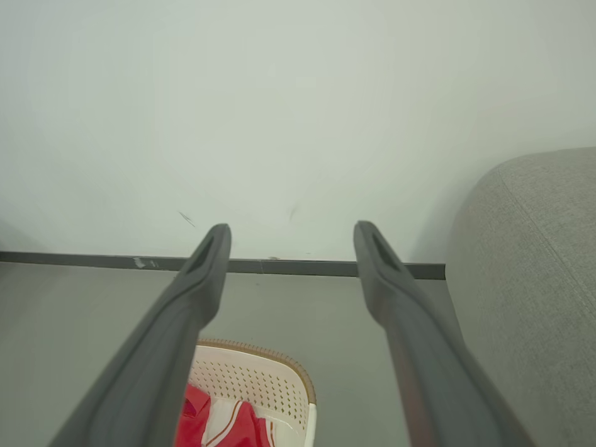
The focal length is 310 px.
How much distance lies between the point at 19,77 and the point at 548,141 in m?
0.898

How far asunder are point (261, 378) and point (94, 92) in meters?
0.564

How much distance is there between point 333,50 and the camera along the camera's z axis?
17.12 inches

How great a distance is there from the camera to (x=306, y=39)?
0.431 metres

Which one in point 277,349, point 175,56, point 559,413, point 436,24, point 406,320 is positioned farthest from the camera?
point 277,349

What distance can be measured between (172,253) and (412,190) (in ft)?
1.883

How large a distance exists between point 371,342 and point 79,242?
781 mm

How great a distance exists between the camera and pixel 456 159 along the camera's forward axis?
1.656 feet

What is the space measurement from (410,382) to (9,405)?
81.5 cm

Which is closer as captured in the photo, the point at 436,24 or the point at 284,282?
the point at 436,24

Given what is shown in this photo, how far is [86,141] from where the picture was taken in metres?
0.600

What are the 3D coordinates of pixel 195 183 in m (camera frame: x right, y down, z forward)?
(-0.208, -0.081, 0.622)

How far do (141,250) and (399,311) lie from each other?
83.1 cm

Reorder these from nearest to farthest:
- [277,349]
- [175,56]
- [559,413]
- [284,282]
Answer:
[559,413] → [175,56] → [277,349] → [284,282]

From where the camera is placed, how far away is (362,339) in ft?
1.948

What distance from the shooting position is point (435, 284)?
0.671 m

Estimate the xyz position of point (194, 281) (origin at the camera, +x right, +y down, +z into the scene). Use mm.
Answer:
(-27, 16, 81)

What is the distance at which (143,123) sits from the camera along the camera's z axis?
1.818 feet

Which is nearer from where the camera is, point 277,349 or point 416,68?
point 416,68

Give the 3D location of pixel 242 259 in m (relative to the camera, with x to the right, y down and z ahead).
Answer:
(-0.132, 0.087, 0.739)

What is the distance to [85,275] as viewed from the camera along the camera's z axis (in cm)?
82.2

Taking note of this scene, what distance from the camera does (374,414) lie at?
0.489 meters

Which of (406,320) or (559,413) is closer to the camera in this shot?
(406,320)
